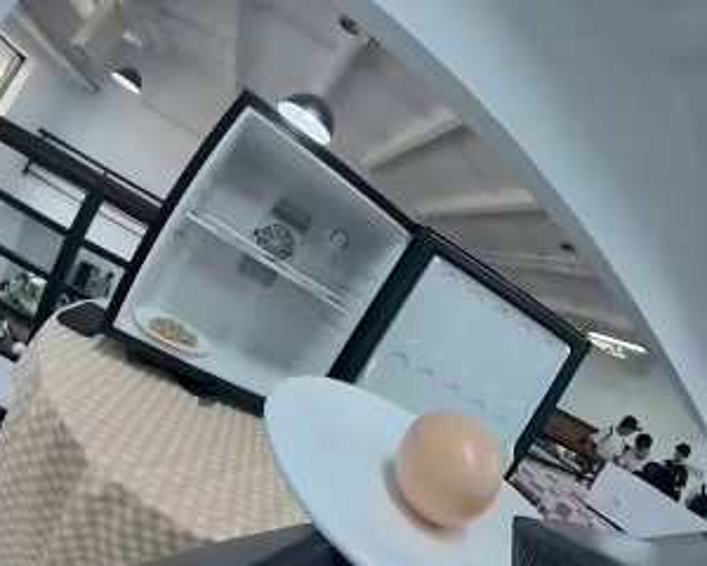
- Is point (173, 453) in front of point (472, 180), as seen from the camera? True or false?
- true
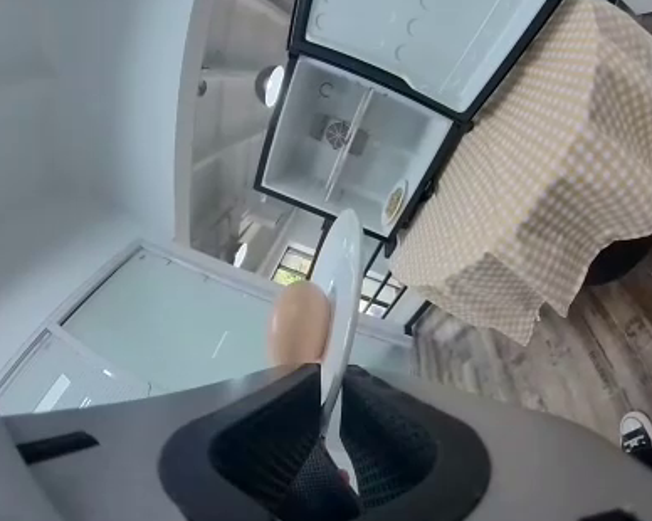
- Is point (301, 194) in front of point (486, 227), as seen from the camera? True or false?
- false
